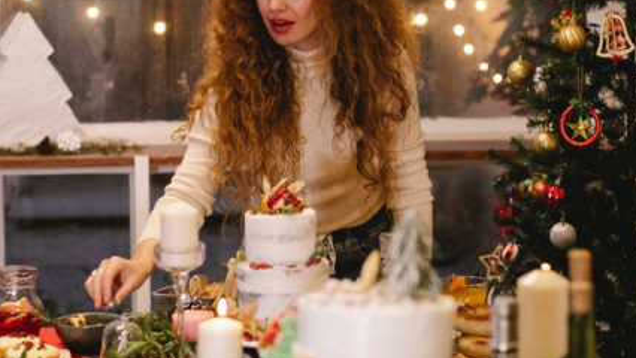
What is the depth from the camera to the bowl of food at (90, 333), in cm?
186.0
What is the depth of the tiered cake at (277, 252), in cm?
163.8
